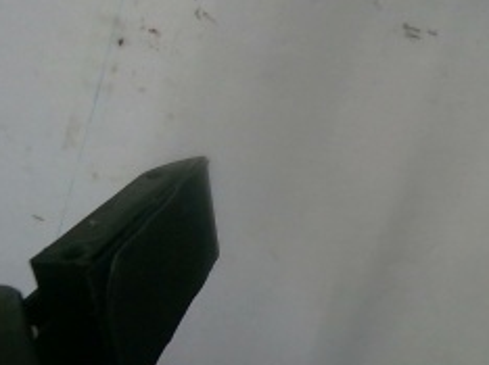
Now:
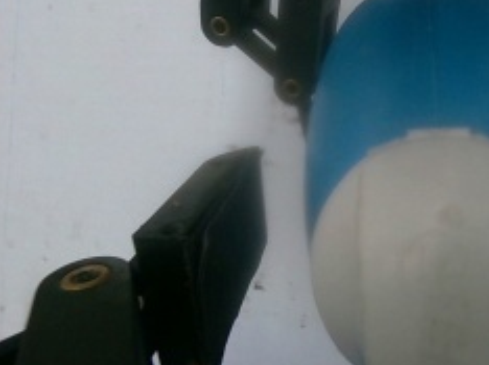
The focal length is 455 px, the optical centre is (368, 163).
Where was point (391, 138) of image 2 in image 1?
moved
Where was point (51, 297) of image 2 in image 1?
on the gripper
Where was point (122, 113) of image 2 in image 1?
out of view
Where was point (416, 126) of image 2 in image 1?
moved
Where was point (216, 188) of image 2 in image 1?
on the gripper
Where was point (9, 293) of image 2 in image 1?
out of view
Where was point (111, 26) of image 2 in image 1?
out of view
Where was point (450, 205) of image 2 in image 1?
moved
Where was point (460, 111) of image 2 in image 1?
moved
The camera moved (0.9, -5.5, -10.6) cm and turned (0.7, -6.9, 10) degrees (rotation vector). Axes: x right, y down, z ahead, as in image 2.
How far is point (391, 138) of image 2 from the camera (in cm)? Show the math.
Same point in image 1: it moved, so can't triangulate
Depth ≈ 6.4 cm
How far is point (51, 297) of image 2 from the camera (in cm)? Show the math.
Same point in image 1: it moves with the camera, so can't triangulate
Depth ≈ 6.3 cm
